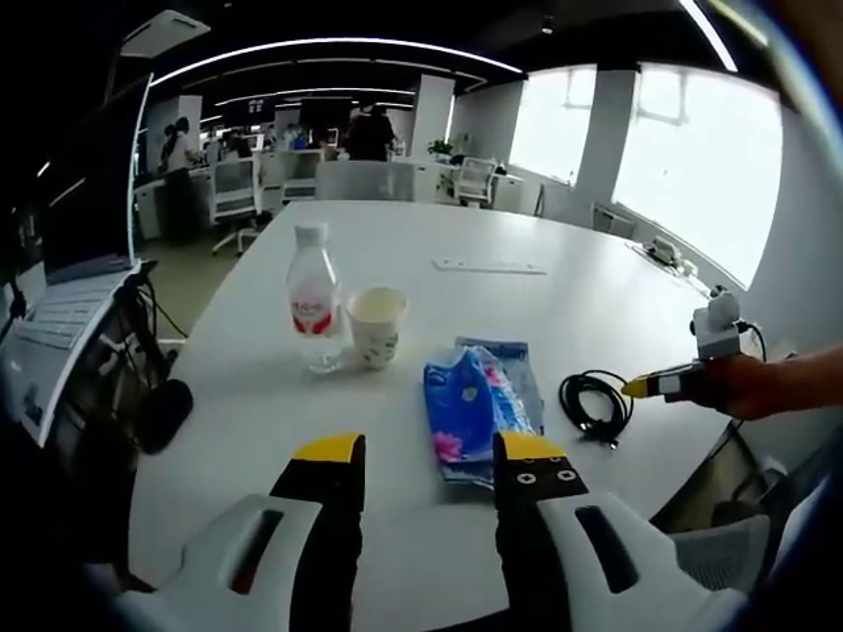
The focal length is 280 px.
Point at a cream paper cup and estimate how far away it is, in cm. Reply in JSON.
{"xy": [374, 325], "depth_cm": 28.0}
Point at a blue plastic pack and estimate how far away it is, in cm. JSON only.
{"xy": [470, 408], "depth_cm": 27.0}
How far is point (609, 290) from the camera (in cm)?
64.3
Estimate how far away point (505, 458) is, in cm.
9.1
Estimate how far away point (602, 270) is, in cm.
76.4
